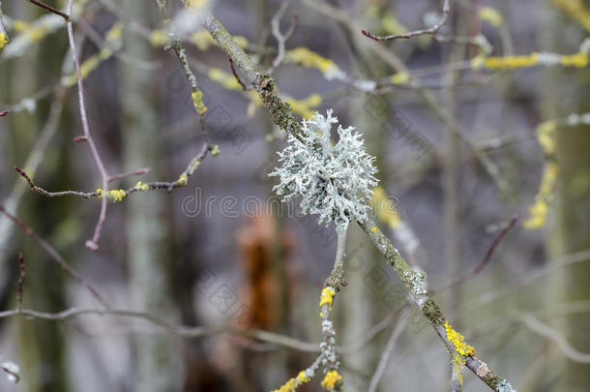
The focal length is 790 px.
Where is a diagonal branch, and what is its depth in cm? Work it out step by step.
Pixel: (368, 226)
Endpoints: (206, 11), (493, 388)
Size in the image = sqrt((493 - 206)**2 + (388 - 11)**2) = 474 px
Physical size ~ 20.0 cm
Depth = focal length * physical size / size in the image = 790 * 20.0 / 474 = 33.3 cm
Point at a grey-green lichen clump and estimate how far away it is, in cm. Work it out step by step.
Pixel: (327, 171)
Endpoints: (302, 125), (360, 221)
Size in the image = sqrt((360 - 302)**2 + (221 - 125)**2) = 112 px
Physical size ~ 4.8 cm
Depth = focal length * physical size / size in the image = 790 * 4.8 / 112 = 33.9 cm
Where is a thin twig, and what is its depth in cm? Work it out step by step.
Pixel: (480, 263)
Endpoints: (430, 294), (518, 217)
Size in the image = sqrt((518 - 430)**2 + (294 - 217)**2) = 117 px
Physical size ~ 7.1 cm
Depth = focal length * physical size / size in the image = 790 * 7.1 / 117 = 47.9 cm
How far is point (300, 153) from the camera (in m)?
0.339
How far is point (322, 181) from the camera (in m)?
0.343
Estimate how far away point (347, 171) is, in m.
0.338
